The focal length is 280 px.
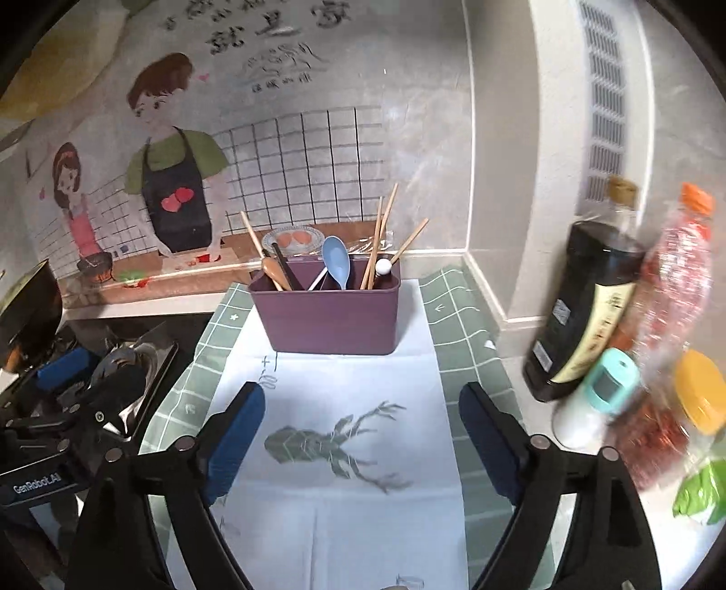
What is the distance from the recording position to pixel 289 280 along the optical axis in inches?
14.91

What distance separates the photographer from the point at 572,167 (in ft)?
0.657

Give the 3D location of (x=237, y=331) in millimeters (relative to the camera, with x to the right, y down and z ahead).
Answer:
(-204, 38, 425)

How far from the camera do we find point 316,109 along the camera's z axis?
1.116ft

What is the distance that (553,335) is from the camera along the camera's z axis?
0.248 m

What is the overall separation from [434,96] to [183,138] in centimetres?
42.1

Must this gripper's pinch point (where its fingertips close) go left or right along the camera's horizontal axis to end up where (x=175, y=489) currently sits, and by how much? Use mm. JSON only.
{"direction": "left", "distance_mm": 49}

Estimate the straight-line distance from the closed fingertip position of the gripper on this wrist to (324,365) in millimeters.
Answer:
245

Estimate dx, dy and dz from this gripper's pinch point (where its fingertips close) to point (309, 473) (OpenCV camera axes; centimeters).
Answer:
(-5.4, 13.2, 11.8)

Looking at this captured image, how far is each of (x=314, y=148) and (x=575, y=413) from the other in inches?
19.48

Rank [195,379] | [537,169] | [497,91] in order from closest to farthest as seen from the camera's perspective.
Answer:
1. [537,169]
2. [497,91]
3. [195,379]

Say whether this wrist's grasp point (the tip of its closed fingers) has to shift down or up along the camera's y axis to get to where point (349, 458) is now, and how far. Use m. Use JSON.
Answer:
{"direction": "down", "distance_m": 0.119}

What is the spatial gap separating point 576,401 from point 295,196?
1.599 feet

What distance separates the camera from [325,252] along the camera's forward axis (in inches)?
14.21

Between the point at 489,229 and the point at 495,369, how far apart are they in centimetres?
19.9

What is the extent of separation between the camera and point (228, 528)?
189mm

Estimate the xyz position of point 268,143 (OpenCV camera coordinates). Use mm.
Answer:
(-149, -262, 371)

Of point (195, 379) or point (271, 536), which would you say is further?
point (195, 379)

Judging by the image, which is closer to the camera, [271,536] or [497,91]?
[271,536]

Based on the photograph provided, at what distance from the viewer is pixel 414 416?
0.295 m

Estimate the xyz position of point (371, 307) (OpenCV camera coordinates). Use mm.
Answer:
(12, 0, 326)

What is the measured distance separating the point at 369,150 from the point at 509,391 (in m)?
0.391

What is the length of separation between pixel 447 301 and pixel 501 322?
11.2 cm

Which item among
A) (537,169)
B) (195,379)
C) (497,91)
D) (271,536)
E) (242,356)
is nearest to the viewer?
(271,536)

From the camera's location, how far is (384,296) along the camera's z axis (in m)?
0.314

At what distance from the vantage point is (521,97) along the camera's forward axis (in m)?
0.197

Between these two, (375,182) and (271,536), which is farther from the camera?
(375,182)
